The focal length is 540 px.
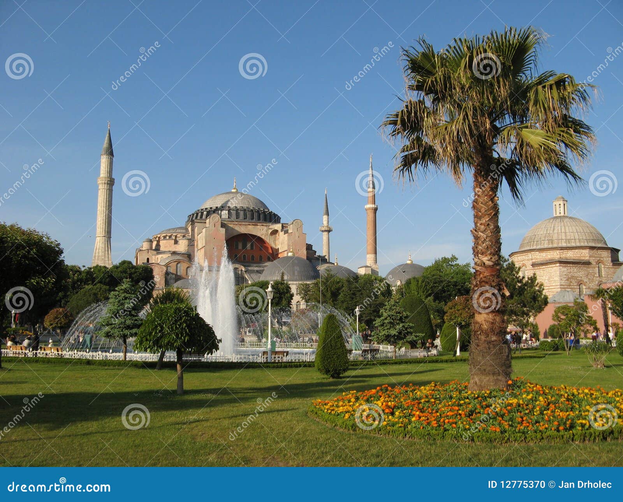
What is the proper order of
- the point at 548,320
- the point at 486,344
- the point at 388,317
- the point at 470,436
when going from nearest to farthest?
the point at 470,436, the point at 486,344, the point at 388,317, the point at 548,320

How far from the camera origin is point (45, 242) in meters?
11.5

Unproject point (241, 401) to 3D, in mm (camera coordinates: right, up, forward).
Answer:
(-1262, -2696, 9773)

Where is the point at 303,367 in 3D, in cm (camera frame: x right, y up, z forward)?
(-25, -370, 1734)

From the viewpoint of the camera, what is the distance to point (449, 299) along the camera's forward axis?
47812 millimetres

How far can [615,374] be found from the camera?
13781mm

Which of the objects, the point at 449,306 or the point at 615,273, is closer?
the point at 449,306

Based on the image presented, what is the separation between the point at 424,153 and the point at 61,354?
1607cm

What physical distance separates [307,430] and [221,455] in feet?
5.12

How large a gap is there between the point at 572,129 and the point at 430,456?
537 centimetres

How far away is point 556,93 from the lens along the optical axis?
7.72 metres

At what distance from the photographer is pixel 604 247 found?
156 ft

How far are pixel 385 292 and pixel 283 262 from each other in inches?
868

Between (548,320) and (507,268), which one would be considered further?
(548,320)

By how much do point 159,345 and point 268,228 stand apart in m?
62.8

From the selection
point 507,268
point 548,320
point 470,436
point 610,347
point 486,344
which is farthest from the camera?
point 548,320

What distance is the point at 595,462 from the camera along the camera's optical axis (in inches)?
215

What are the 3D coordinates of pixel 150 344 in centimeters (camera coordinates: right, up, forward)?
(-317, -185, 1073)

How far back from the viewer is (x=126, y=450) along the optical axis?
598cm

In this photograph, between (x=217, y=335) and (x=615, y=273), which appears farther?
(x=615, y=273)

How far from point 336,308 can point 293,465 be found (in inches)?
1458

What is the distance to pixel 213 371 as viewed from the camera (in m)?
16.2

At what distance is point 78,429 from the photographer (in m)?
7.06
